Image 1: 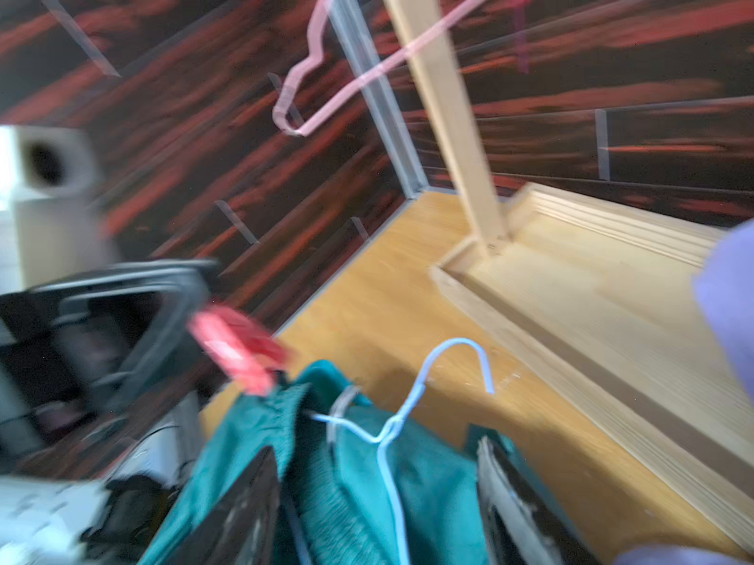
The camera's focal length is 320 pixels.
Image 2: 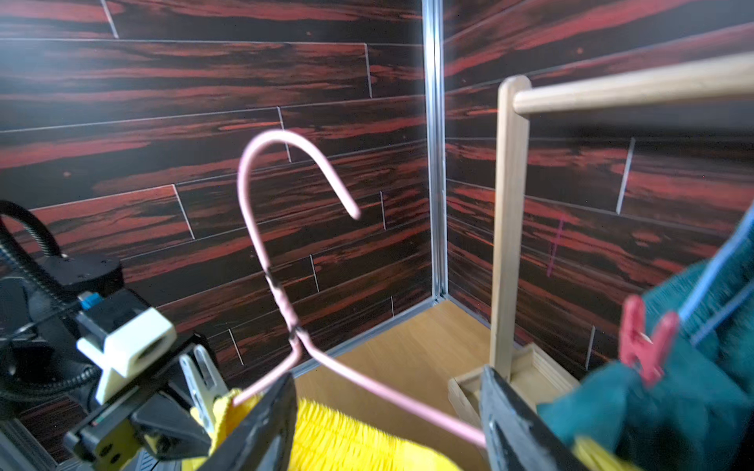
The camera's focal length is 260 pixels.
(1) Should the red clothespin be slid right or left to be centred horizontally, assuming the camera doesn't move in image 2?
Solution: left
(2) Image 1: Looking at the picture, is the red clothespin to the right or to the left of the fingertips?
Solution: left
